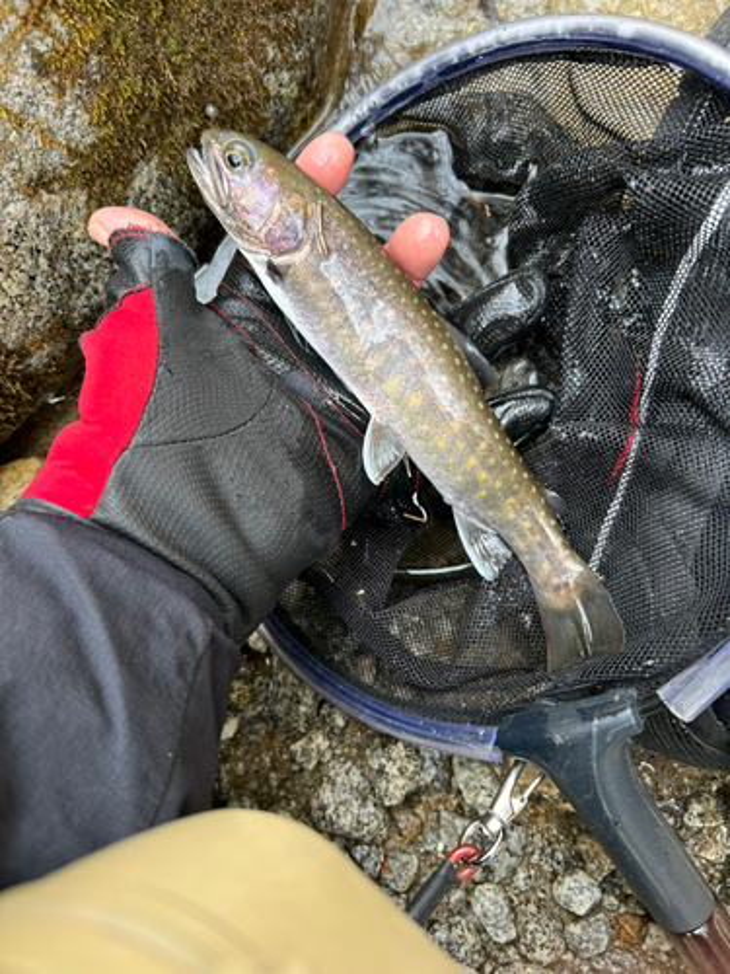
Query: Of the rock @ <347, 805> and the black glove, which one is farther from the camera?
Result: rock
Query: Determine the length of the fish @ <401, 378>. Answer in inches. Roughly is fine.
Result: 10
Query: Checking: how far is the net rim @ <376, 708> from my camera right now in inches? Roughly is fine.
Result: 13
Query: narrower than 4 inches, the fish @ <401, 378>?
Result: Yes
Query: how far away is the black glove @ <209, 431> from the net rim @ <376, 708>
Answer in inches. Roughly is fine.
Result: 5
